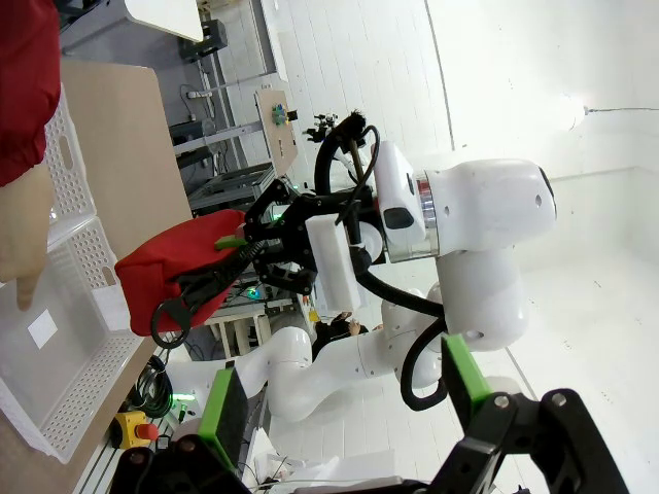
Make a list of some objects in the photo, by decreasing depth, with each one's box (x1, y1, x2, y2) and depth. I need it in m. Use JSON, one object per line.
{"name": "white plastic basket", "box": [42, 86, 96, 246], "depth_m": 0.466}
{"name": "white plastic basket", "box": [0, 218, 142, 463], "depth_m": 0.424}

